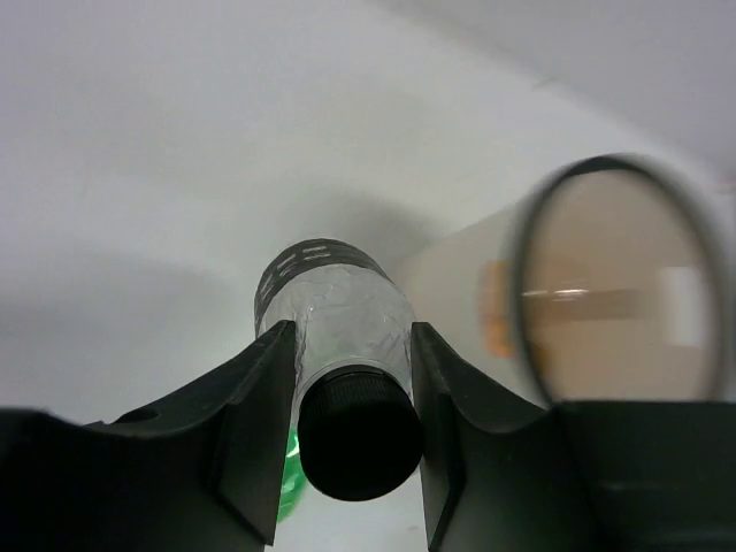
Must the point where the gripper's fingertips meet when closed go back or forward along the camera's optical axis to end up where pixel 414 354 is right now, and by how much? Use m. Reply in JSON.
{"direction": "back", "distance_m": 0.020}

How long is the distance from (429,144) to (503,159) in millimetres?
111

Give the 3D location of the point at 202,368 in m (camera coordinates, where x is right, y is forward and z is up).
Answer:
(-0.155, 0.413, -0.080)

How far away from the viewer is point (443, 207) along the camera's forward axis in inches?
21.34

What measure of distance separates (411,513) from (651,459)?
494 mm

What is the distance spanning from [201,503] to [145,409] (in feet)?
0.065

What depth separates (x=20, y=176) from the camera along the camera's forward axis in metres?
0.380

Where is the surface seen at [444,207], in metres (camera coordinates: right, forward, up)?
(0.088, 0.543, 0.090)

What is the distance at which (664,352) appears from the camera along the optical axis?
0.335m

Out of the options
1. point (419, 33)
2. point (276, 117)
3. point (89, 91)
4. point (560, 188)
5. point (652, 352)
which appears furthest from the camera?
point (419, 33)

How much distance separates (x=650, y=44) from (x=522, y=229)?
44.8 centimetres

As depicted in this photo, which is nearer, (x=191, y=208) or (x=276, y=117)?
(x=191, y=208)

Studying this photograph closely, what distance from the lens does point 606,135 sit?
0.677 metres

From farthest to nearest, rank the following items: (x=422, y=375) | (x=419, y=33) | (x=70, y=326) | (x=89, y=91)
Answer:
1. (x=419, y=33)
2. (x=89, y=91)
3. (x=70, y=326)
4. (x=422, y=375)

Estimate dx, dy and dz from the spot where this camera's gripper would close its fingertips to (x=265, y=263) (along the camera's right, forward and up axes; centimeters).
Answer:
(-10.0, 30.0, 3.5)

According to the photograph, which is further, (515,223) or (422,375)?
(515,223)

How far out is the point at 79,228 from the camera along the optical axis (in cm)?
39.2

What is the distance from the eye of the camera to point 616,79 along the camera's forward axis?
1.936ft

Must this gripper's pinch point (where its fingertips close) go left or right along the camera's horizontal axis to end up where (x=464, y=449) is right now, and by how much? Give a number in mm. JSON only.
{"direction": "right", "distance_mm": 19}

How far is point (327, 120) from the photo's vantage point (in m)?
0.501

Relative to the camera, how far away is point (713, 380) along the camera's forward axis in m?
0.306

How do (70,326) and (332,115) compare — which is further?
(332,115)

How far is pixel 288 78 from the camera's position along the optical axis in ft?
1.605

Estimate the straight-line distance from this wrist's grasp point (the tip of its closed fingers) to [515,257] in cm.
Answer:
14.0

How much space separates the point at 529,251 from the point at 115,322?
0.347 m

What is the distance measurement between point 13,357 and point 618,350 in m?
0.494

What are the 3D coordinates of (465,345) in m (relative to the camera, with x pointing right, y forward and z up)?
(0.063, 0.299, -0.042)
